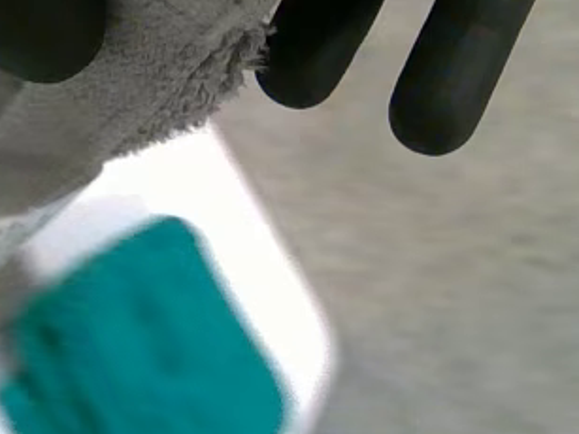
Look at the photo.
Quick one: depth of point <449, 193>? 28.1 inches, roughly.
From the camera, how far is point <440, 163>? It's 27.8 inches away.
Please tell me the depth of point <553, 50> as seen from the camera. The camera is 25.3 inches from point <553, 50>.
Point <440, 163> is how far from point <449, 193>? roughly 1.2 inches
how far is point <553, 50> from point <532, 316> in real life Roughly 9.8 inches in a straight line.
